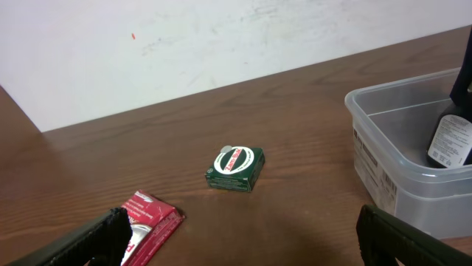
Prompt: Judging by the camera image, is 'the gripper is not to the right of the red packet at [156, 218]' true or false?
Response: False

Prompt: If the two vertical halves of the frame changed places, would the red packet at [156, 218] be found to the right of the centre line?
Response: Yes

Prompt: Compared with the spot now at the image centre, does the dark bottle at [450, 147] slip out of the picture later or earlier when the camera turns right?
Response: Later

